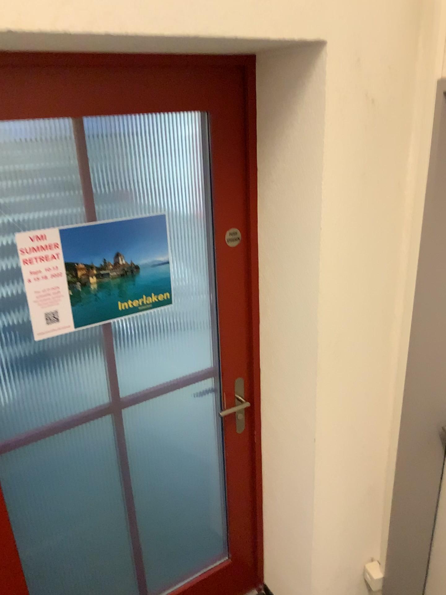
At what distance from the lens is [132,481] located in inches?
65.6

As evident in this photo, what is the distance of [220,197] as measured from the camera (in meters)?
1.52

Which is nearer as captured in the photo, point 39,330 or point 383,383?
point 39,330

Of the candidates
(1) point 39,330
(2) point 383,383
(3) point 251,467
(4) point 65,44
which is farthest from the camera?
(3) point 251,467

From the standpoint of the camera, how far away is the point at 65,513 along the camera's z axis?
5.13 feet

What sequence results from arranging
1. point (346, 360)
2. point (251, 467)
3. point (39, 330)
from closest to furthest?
point (39, 330), point (346, 360), point (251, 467)

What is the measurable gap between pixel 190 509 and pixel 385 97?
154 cm

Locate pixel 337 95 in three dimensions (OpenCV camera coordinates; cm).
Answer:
(28, -48, 122)

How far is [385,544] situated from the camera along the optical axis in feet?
5.95

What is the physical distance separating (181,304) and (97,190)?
80cm

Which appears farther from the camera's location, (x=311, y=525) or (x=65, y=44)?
(x=311, y=525)

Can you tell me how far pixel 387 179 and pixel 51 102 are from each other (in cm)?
92

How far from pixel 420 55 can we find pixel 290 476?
1.37m

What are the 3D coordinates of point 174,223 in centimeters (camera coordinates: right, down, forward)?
(-18, -26, 188)

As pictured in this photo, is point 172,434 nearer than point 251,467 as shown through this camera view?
Yes

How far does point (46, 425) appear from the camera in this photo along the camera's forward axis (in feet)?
4.89

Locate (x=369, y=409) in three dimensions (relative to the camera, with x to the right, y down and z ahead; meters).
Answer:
(0.50, 0.40, 1.69)

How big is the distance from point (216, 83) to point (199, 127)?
128 mm

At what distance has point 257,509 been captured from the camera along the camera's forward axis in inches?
79.4

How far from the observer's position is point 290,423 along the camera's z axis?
1653 mm

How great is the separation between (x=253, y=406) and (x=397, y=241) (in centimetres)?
79

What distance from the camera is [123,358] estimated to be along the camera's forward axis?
2.81 metres

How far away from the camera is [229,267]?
1.60 meters
